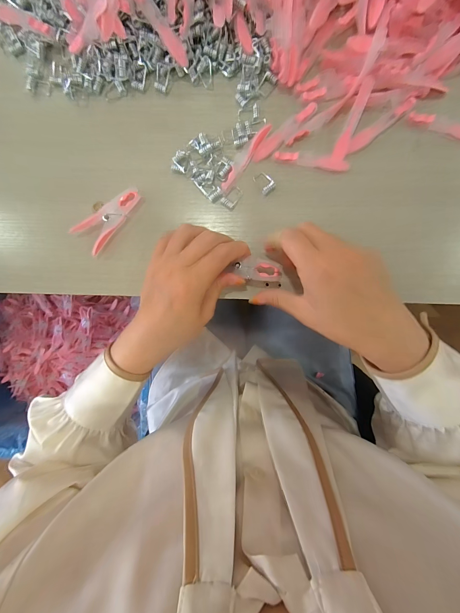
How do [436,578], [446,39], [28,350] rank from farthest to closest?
[28,350] > [446,39] > [436,578]

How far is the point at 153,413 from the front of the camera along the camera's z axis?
0.468m

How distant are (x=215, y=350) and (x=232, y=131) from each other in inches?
12.68

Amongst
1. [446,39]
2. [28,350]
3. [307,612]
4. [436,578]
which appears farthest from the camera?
[28,350]

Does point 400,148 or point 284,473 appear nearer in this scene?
point 284,473

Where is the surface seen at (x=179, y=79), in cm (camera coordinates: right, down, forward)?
(-5.4, -23.9, 28.3)

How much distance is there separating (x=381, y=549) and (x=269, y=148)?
0.342 metres

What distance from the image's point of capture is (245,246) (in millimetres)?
251

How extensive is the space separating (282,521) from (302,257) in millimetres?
194

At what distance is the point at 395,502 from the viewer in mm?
202

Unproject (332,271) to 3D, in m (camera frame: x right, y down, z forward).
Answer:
(0.081, -0.028, 0.211)

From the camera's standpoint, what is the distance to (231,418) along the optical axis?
26.3 cm

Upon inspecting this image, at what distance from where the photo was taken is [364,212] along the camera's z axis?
0.291m

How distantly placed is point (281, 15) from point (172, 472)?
42.0cm

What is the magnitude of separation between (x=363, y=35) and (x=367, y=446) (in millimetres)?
388

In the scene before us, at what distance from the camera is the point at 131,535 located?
0.181 m

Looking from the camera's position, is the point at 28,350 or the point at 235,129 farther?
the point at 28,350

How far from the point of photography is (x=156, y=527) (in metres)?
0.183

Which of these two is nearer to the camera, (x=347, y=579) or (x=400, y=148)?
(x=347, y=579)

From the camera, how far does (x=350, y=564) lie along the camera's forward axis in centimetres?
15.3

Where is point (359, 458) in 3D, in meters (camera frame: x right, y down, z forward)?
(0.112, 0.132, 0.233)

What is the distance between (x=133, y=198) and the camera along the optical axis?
0.282 metres

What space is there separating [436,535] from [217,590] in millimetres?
154
